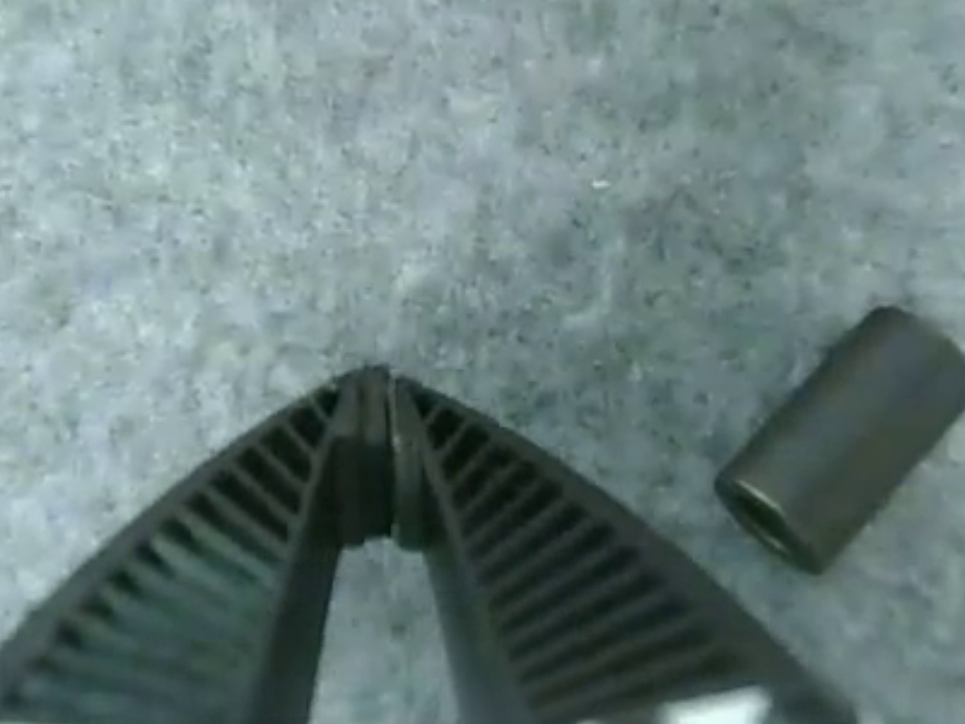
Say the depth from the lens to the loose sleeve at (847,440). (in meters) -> It's 0.142 meters away.
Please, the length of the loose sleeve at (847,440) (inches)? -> I'd say 1.4 inches.
